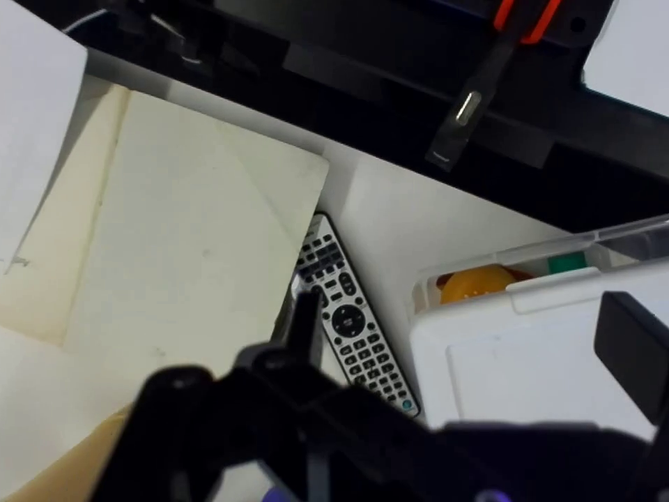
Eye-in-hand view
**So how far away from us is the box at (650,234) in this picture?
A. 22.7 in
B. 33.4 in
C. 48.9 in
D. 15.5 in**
D. 15.5 in

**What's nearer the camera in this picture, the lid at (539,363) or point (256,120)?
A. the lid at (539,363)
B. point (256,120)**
A. the lid at (539,363)

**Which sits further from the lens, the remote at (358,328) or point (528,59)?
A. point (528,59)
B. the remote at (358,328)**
B. the remote at (358,328)

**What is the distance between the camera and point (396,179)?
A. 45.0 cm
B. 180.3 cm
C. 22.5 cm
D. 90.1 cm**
A. 45.0 cm

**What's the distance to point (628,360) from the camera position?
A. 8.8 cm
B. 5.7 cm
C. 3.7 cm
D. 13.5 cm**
D. 13.5 cm

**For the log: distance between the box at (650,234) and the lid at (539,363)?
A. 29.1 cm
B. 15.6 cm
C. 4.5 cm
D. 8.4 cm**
B. 15.6 cm

